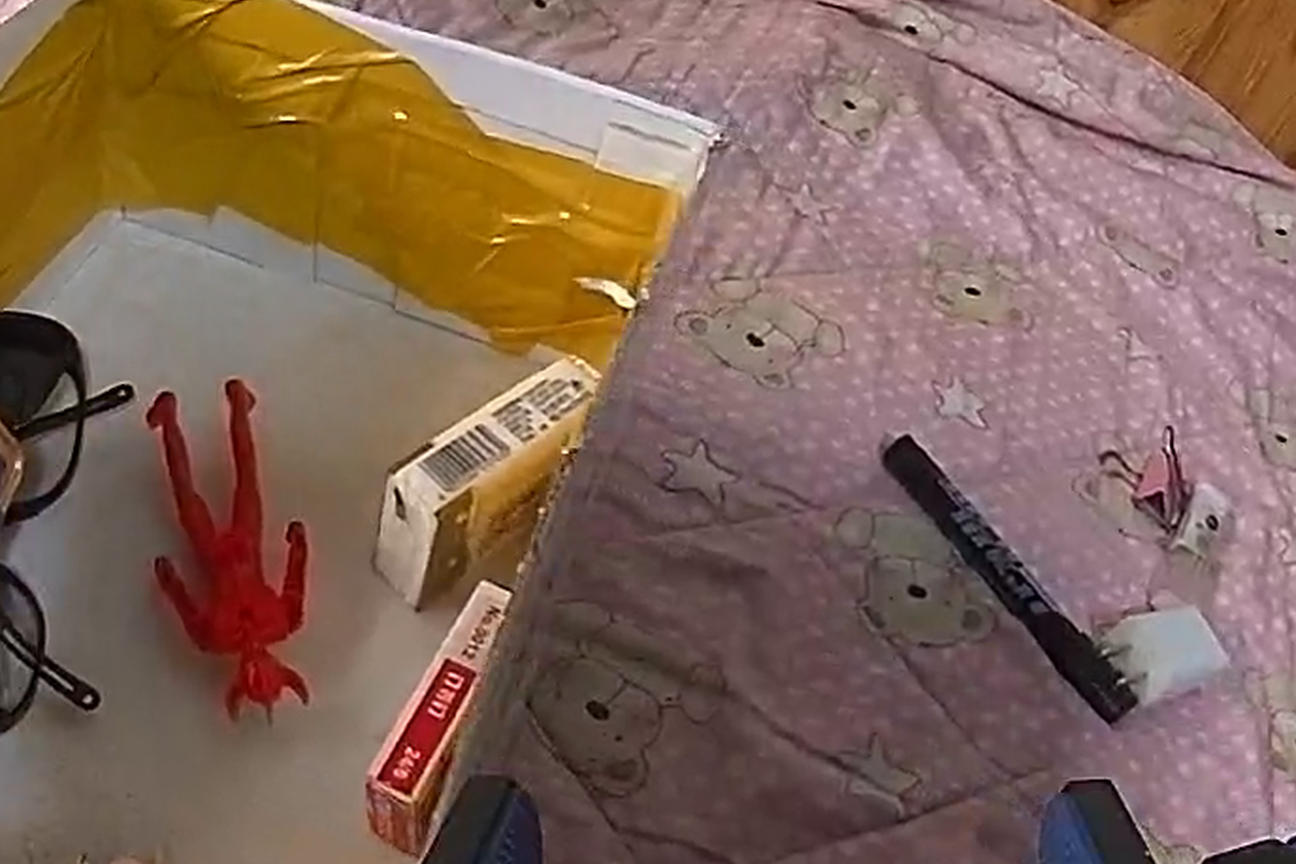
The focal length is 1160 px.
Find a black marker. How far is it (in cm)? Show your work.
Position in the image: (907, 462)
Edge pixels: (887, 442), (1127, 714)
Apparent span = √((1127 - 887)² + (714 - 442)²) = 363 px
True span ≈ 13.7 cm
Depth = focal length × true span / apparent span = 1160 × 13.7 / 363 = 43.8 cm
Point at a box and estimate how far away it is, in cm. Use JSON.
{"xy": [217, 174], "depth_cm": 37.0}
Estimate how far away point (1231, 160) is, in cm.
65.4
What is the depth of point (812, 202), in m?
0.539
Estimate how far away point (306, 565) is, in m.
0.322
